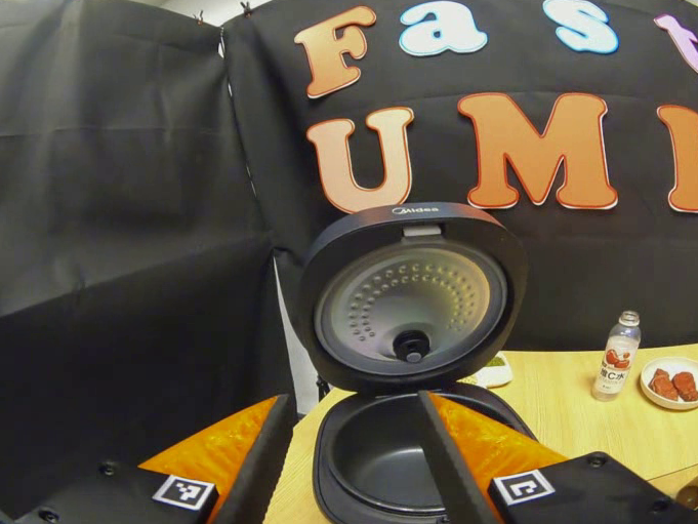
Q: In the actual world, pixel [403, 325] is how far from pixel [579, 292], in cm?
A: about 55.9 cm
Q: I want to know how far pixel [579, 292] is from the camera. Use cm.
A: about 62.9 cm
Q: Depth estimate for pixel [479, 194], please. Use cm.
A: about 69.3 cm
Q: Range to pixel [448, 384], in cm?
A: about 37.5 cm
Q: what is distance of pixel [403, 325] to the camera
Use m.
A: about 0.346 m
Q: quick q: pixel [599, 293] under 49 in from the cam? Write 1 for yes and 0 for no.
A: 1
